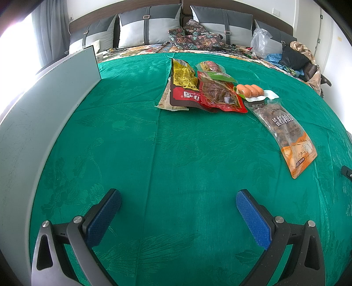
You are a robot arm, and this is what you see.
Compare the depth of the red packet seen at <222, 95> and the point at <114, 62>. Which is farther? The point at <114, 62>
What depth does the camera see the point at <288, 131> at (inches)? 5.7 inches
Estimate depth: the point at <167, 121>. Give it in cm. 16.9 centimeters
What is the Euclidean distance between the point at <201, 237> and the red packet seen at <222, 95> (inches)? 7.7 inches
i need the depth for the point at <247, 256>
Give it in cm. 7.8 centimeters
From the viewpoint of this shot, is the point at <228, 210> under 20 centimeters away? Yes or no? Yes
